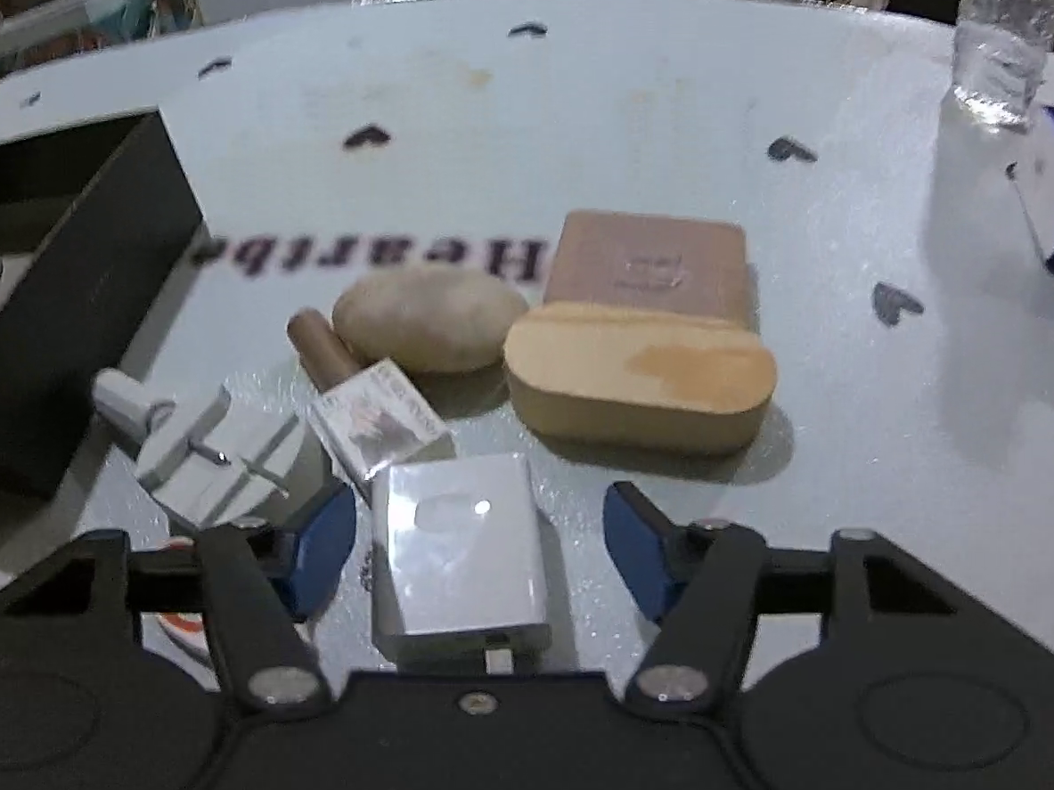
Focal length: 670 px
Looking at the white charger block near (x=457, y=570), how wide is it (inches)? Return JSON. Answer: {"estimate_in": 1.7}
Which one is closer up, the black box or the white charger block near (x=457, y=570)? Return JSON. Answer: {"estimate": "white charger block"}
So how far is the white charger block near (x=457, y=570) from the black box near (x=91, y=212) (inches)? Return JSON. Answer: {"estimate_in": 8.0}
